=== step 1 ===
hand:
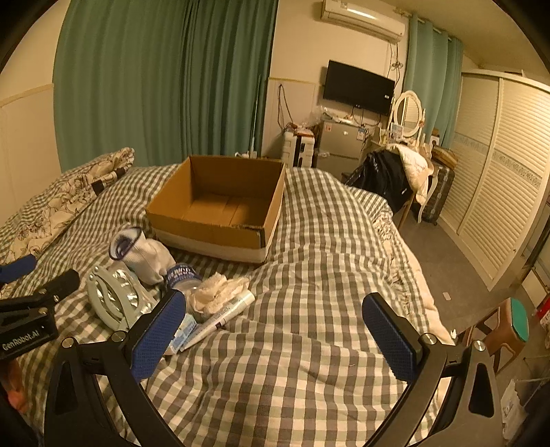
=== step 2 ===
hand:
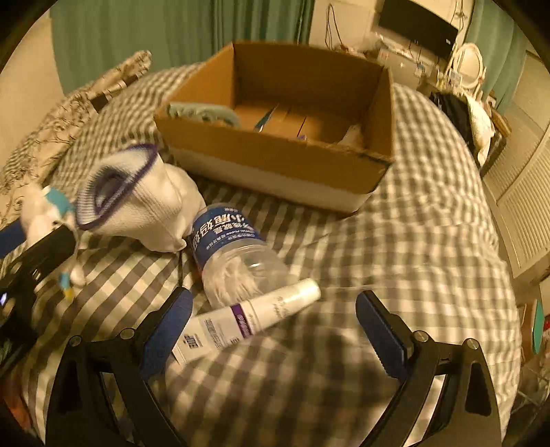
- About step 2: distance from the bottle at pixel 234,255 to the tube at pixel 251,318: 0.04 m
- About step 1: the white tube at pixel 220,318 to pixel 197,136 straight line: 2.32 m
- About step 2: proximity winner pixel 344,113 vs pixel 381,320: pixel 381,320
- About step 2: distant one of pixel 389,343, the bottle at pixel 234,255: the bottle at pixel 234,255
